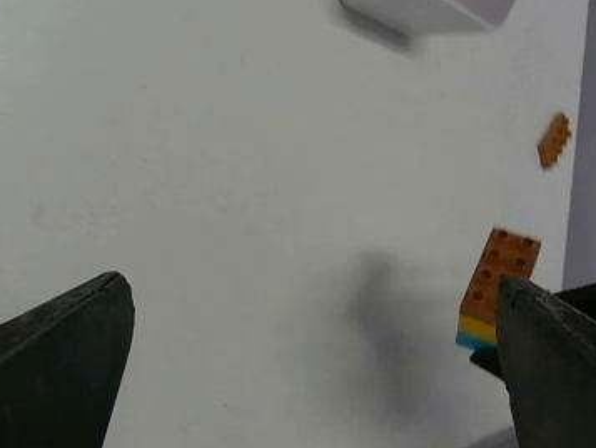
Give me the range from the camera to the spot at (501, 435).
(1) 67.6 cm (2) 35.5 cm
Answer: 1
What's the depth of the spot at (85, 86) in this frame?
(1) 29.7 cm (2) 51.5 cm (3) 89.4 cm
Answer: 1
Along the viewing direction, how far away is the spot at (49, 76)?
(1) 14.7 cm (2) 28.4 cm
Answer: 2
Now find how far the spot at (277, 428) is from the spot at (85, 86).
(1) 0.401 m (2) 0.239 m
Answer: 2
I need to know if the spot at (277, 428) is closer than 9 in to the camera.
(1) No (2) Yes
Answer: 1
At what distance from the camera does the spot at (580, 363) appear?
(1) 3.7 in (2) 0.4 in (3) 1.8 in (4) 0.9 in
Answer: 1
